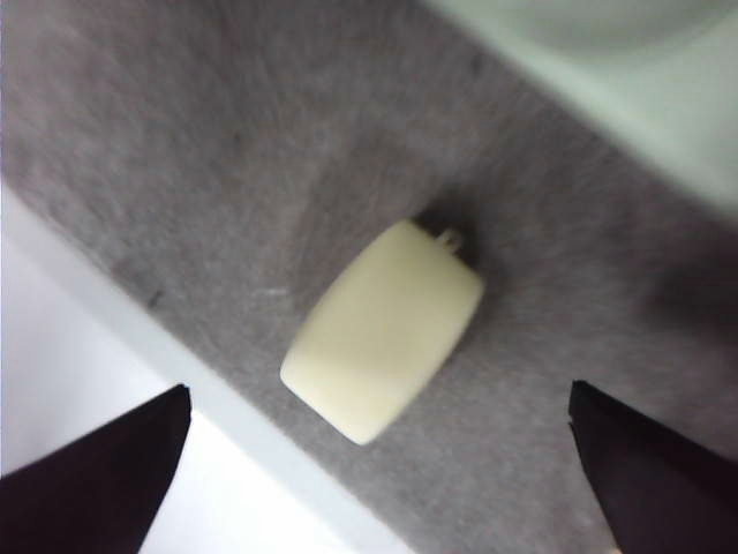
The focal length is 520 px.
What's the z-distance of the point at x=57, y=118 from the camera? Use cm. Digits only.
19.5
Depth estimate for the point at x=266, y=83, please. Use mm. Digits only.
168
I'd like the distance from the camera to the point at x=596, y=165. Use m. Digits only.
0.144
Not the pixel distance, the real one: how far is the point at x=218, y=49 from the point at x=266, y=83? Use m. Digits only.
0.021
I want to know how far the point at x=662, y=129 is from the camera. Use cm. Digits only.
13.3
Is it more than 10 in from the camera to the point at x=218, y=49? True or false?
false
